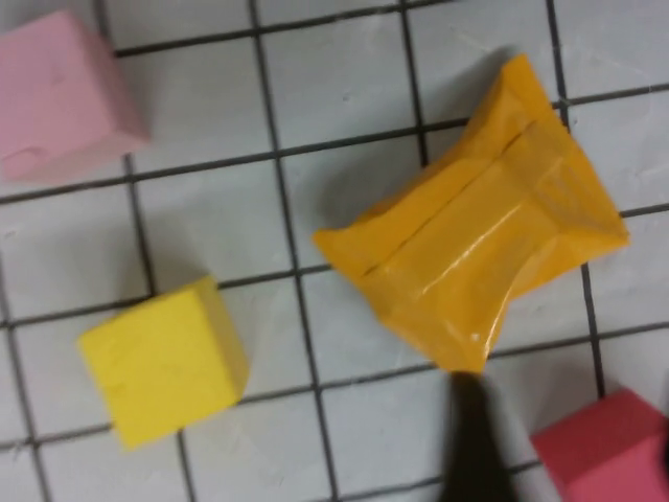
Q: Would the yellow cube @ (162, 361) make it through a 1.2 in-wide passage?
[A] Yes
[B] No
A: [B]
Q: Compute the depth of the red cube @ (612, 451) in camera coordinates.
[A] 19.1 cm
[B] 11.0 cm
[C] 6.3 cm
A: [A]
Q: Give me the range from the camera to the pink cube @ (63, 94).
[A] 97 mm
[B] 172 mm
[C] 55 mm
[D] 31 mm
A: [B]
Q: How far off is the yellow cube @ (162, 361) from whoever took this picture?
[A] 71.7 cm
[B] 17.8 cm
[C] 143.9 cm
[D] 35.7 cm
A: [B]
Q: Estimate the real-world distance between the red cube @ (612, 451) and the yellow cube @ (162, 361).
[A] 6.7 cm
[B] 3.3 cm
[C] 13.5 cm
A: [C]
